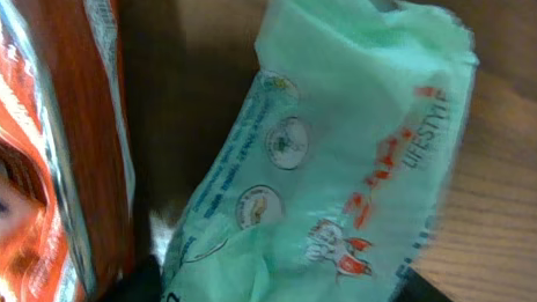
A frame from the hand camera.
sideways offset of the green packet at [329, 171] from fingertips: 1.5cm to the right
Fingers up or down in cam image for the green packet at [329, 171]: up
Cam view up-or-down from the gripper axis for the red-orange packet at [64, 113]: up
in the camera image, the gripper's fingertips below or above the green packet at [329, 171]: below
